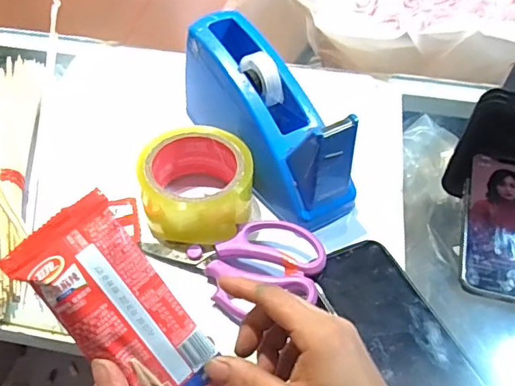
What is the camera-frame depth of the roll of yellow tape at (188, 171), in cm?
44.2
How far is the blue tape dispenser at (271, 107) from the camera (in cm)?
46.6
